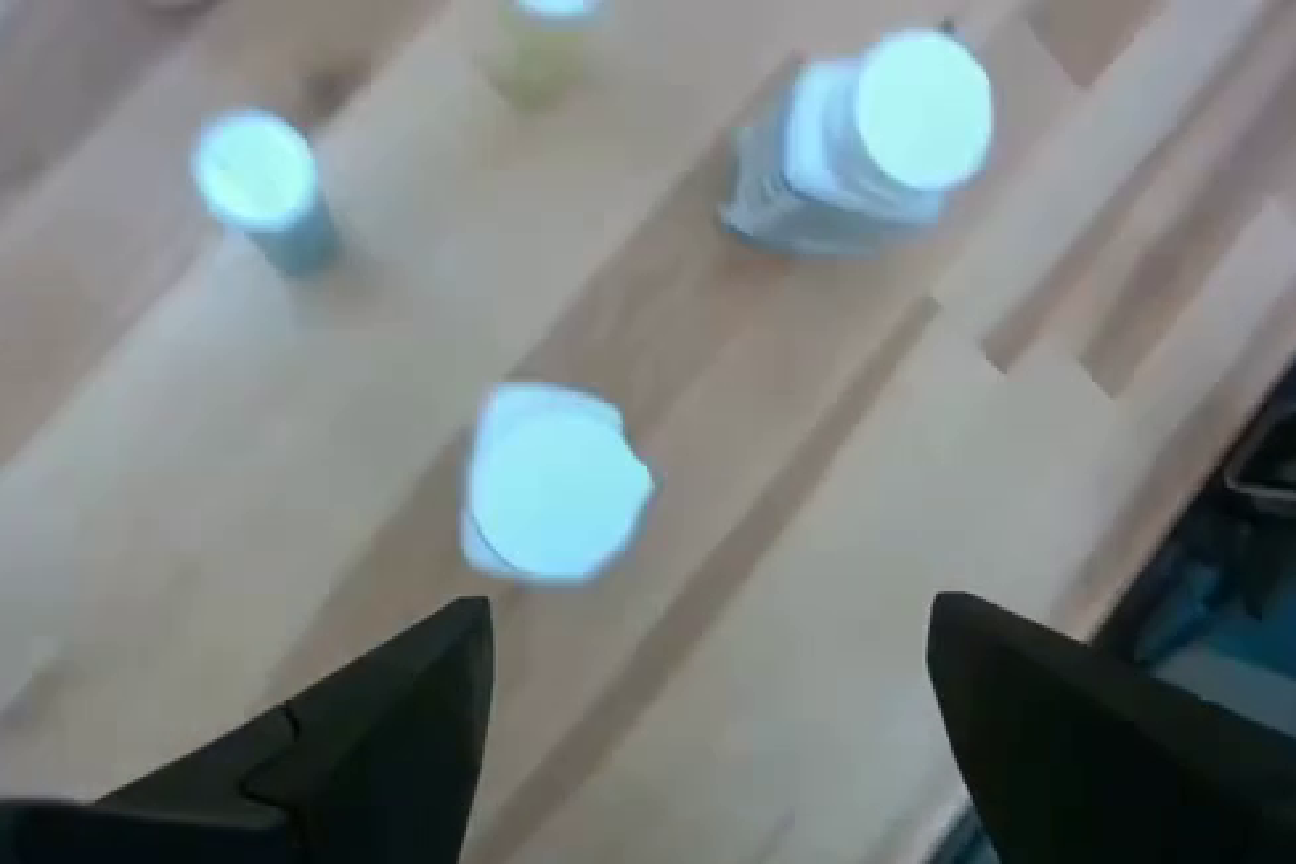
From the lens, the small white cap at 250,160 is about 19 cm away.
